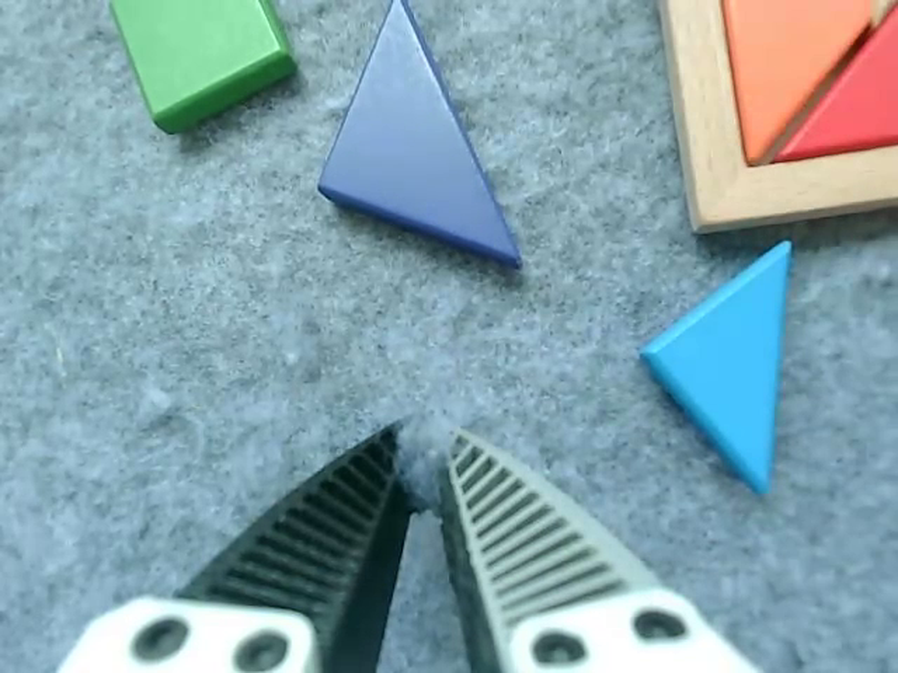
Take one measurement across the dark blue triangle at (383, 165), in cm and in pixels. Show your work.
Physical size ≈ 3.3 cm
Edges: (321, 194), (463, 130)
Size in pixels = √((463 − 321)² + (194 − 130)²) = 156 px
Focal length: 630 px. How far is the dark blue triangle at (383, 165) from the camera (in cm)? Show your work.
Distance from the camera = focal length × physical size / size in pixels = 630 × 3.3 / 156 = 13.3 cm
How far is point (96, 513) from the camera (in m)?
0.145
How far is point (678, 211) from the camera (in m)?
0.130
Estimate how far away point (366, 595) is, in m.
0.094
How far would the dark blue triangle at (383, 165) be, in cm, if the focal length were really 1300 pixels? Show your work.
Distance from the camera = focal length × physical size / size in pixels = 1300 × 3.3 / 156 = 27.5 cm
